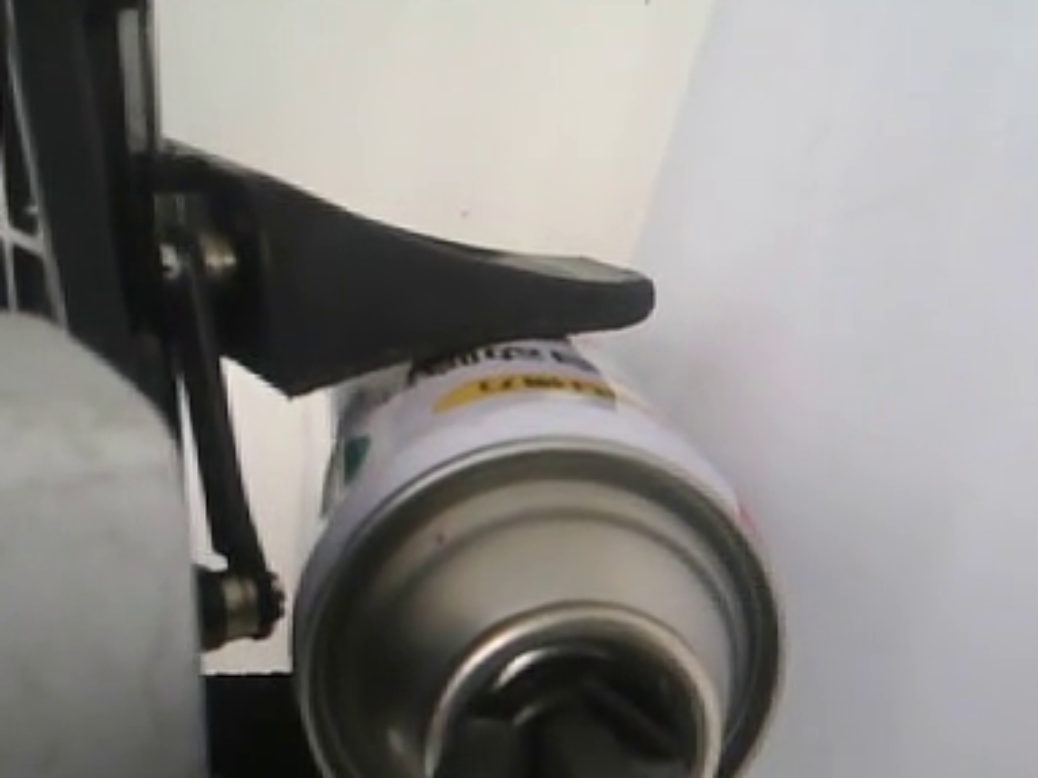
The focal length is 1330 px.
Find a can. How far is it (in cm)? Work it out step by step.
Pixel: (529, 548)
Endpoints: (296, 601), (766, 561)
Apparent size = √((766 - 296)² + (601 - 561)²) = 472 px
Real size ≈ 5.3 cm
Depth = focal length · real size / apparent size = 1330 · 5.3 / 472 = 14.9 cm
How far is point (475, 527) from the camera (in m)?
0.144
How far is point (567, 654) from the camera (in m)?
0.137
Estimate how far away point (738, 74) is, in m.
0.256
